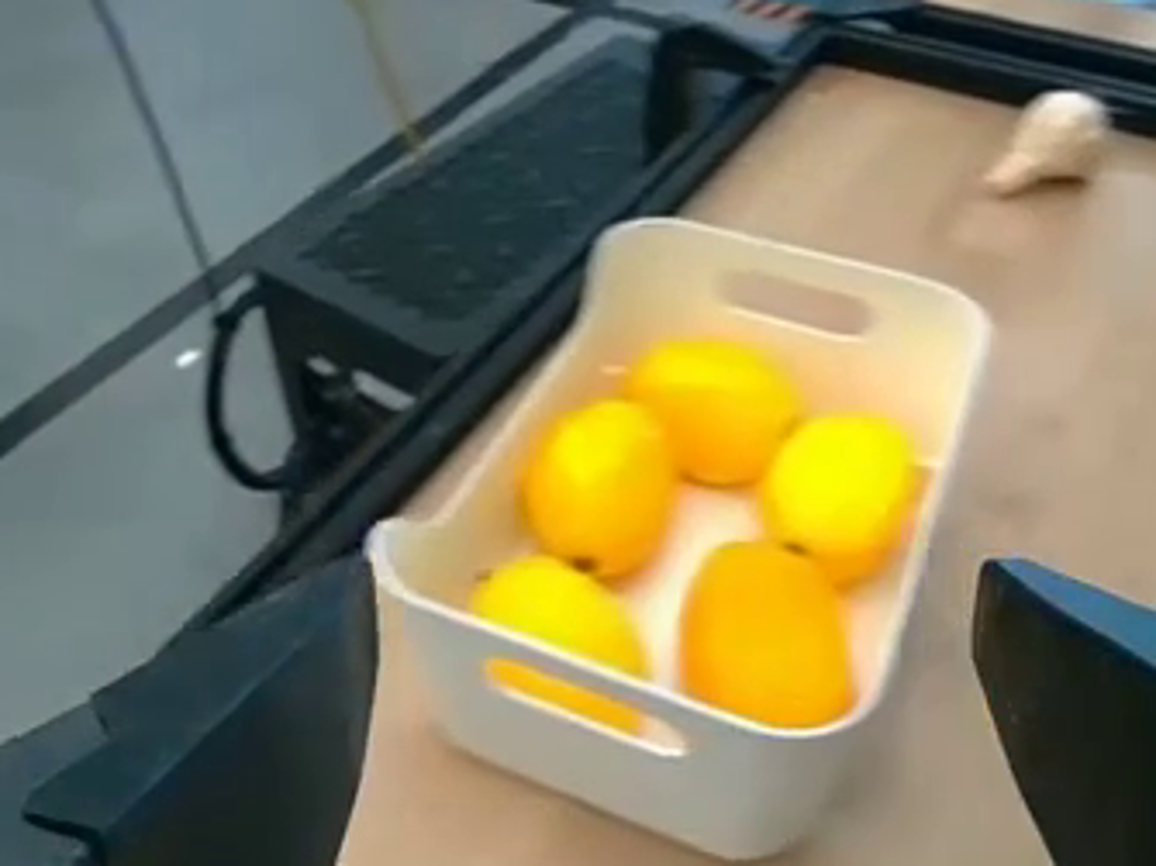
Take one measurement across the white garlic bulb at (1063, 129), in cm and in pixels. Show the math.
True size ≈ 5.1 cm
Edge pixels: (1033, 183), (1085, 93)
Size in the image = sqrt((1085 - 1033)^2 + (183 - 93)^2) = 104 px
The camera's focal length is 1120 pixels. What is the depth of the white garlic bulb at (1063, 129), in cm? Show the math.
Distance = focal length * true size / size in the image = 1120 * 5.1 / 104 = 54.9 cm
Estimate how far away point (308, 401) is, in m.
1.088
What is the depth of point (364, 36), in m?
2.648
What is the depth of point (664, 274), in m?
0.416
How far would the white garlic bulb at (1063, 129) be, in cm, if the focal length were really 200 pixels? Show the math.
Distance = focal length * true size / size in the image = 200 * 5.1 / 104 = 9.8 cm
